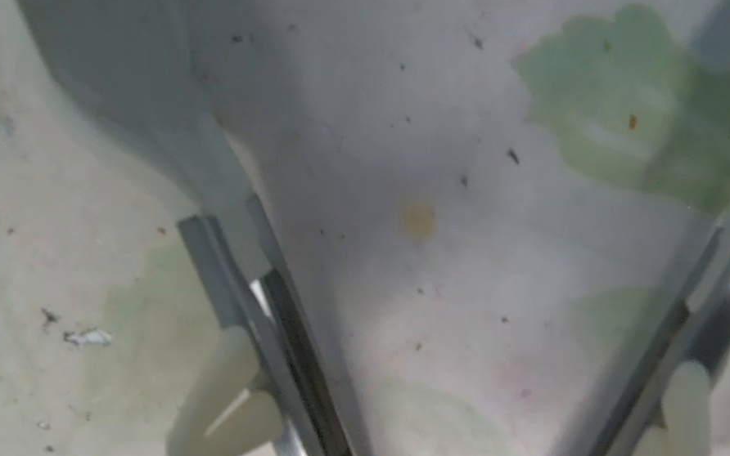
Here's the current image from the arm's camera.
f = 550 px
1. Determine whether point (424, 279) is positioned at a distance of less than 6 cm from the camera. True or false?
false
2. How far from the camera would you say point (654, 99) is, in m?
0.096 m
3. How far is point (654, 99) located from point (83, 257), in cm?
12.2 cm
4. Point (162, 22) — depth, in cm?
11.4 cm
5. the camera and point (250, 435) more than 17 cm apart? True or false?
false
